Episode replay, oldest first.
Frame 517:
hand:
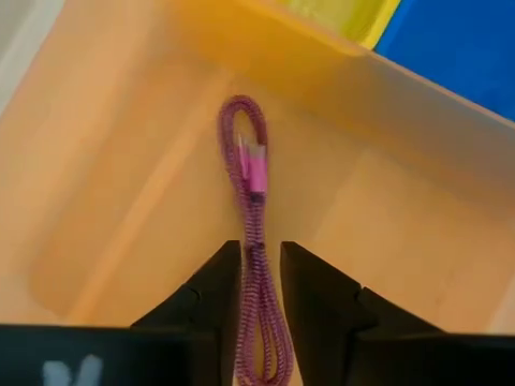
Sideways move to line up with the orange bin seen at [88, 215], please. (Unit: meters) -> 0.082 left
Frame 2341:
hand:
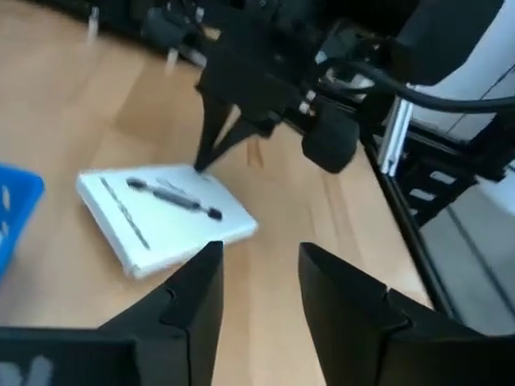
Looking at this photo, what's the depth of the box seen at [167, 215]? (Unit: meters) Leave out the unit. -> 0.254
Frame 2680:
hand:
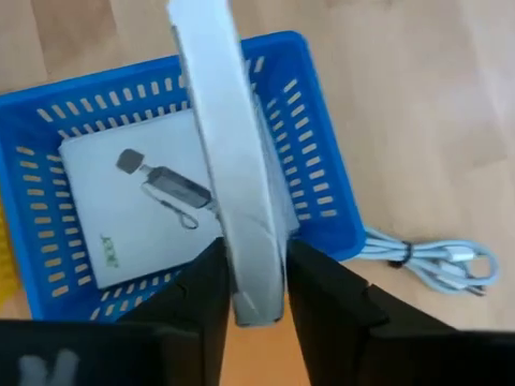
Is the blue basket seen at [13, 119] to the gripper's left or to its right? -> left
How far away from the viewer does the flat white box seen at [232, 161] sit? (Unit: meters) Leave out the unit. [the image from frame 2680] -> 0.085
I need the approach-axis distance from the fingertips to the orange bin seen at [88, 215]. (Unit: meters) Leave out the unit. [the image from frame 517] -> 0.079
